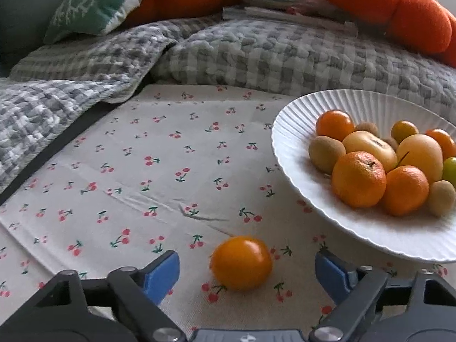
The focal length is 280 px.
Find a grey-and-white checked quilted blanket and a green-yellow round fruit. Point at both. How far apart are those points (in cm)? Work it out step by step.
Grey-and-white checked quilted blanket: pixel (18, 114), depth ≈ 23.8 cm
Green-yellow round fruit: pixel (326, 151), depth ≈ 19.0 cm
Offset in the image plane ≈ 34.1 cm
Depth offset = 23.8 - 19.0 = 4.8 cm
Distance = sqrt(offset in the image plane^2 + depth offset^2) = sqrt(34.1^2 + 4.8^2) = 34.4 cm
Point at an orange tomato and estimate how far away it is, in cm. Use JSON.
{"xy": [334, 124], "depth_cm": 21.6}
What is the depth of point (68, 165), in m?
0.251
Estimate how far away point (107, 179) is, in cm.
23.5
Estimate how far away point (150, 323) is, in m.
0.061
